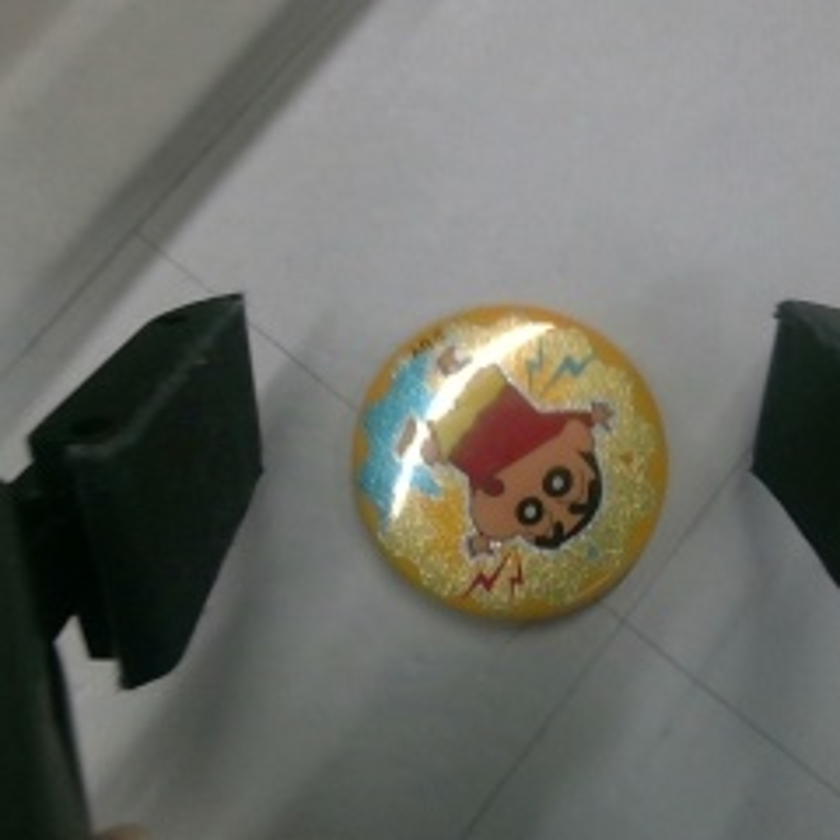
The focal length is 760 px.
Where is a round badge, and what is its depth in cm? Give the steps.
Position in the image: (512, 470)
Opposite edges: (355, 463), (666, 463)
Apparent size = 666 - 355 = 311 px
Physical size: about 4.3 cm
Depth = focal length * physical size / apparent size = 760 * 4.3 / 311 = 10.5 cm
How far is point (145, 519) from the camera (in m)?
0.070
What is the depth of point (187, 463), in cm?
7.8
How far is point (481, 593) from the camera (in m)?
0.102
